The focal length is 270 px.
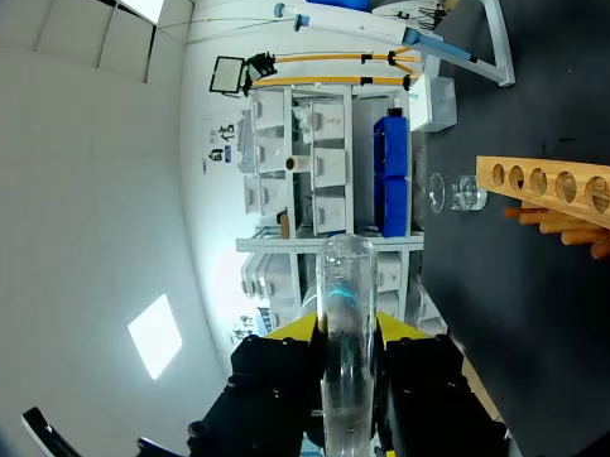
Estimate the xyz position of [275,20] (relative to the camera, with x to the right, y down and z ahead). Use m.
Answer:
(-0.375, -1.978, 1.993)

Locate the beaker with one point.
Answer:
(455, 192)

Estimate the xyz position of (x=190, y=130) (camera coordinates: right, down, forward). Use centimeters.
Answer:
(-119.6, -95.7, 239.7)

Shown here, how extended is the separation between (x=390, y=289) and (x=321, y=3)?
2004mm

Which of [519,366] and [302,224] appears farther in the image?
[302,224]

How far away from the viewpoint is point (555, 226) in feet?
0.454

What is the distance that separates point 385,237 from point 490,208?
1.556 metres

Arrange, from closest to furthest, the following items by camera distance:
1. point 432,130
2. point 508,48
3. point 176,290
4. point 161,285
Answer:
1. point 508,48
2. point 432,130
3. point 161,285
4. point 176,290

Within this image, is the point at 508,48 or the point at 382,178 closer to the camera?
the point at 508,48

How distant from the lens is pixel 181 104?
7.677 ft

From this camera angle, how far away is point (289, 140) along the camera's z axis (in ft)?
5.846

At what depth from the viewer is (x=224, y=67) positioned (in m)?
1.493

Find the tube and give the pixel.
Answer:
(347, 289)

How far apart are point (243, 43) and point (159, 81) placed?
881 millimetres

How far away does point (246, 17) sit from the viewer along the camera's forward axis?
2023 mm

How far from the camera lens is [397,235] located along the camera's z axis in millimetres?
1822

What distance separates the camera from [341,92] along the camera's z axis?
1.982 meters

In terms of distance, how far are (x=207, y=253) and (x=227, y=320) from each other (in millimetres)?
819

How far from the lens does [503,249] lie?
303 millimetres
